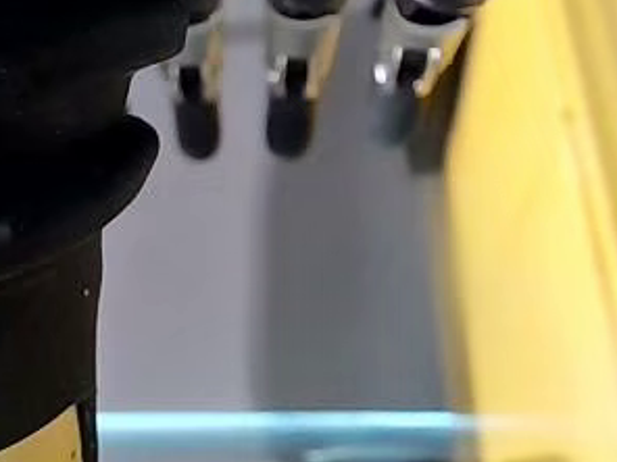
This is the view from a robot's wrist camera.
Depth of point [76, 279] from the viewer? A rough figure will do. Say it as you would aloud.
Seven centimetres.
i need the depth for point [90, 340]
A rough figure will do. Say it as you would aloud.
Eight centimetres.
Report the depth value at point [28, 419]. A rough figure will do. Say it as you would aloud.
Seven centimetres.
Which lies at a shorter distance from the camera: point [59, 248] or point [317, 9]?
Point [59, 248].
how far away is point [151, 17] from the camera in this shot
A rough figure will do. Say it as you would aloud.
Six centimetres.
